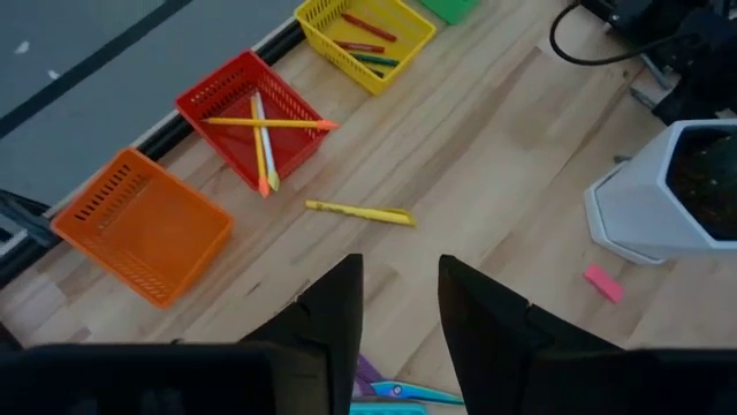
Operator: Distance of the spot at pixel column 51, row 20 from camera < 250cm? Write 1 for yes and 0 for no.
Robot: 1
Operator: Give me the depth of the spot at pixel column 483, row 32.
Robot: 55.2cm.
Operator: Report the point-to-point distance between the spot at pixel column 71, row 23 and the spot at pixel column 51, row 20.
Robot: 7.6cm.
Operator: In this photo, does the spot at pixel column 478, row 317 lie less than 14cm from the point the shot was taken from? Write 1 for yes and 0 for no.
Robot: 1
Operator: How far is the spot at pixel column 425, row 336 away from the spot at pixel column 274, row 235?
Robot: 21.3cm.
Operator: Depth check: is the spot at pixel column 71, row 23 in front of the spot at pixel column 271, row 90 from the camera's point of view? Write 1 for yes and 0 for no.
Robot: 0
